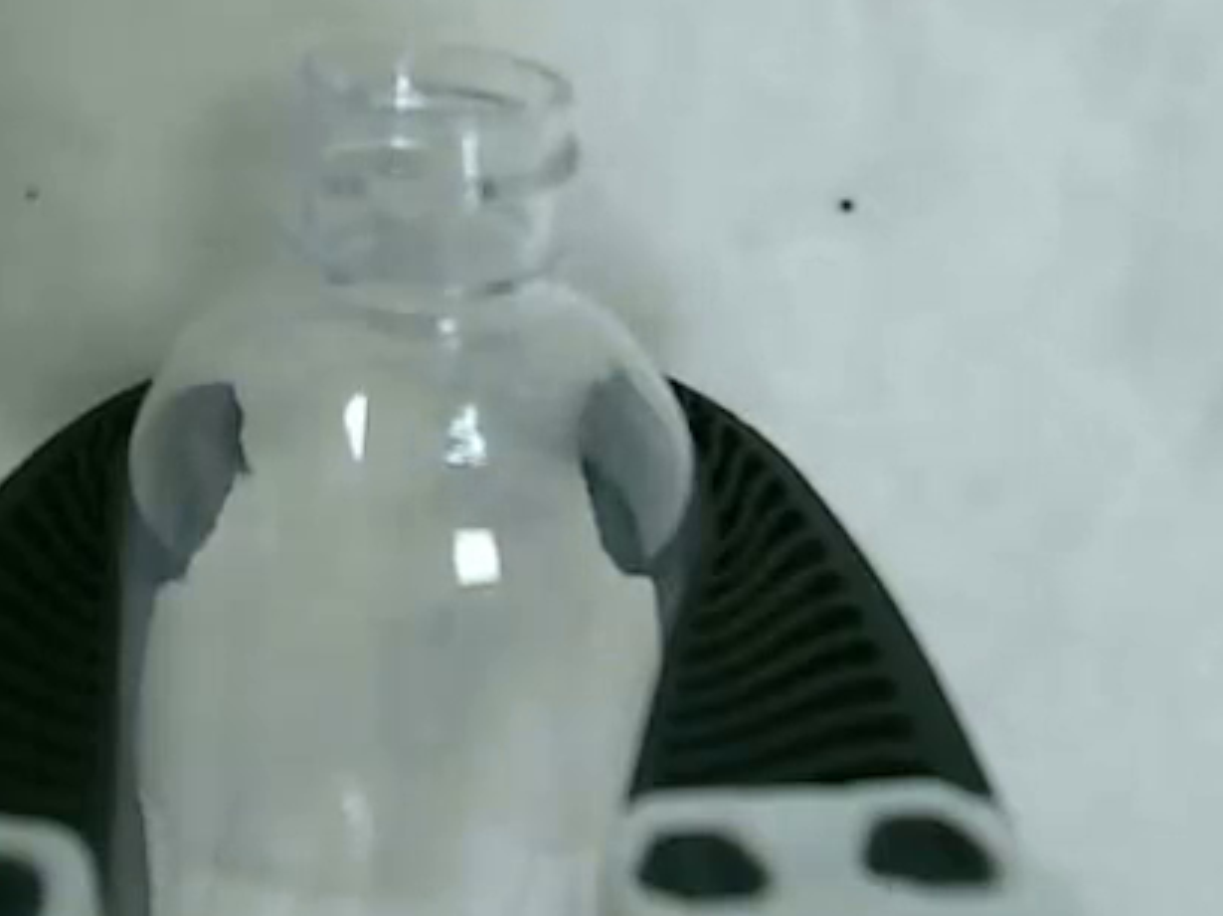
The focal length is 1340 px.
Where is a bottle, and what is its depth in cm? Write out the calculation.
Position in the image: (410, 460)
Endpoints: (132, 514), (684, 514)
Size in pixels = 684 - 132 = 552 px
Real size ≈ 4.9 cm
Distance from the camera = focal length * real size / size in pixels = 1340 * 4.9 / 552 = 11.9 cm
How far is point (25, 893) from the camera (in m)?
0.075
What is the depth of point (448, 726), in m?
0.139
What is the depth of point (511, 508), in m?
0.127
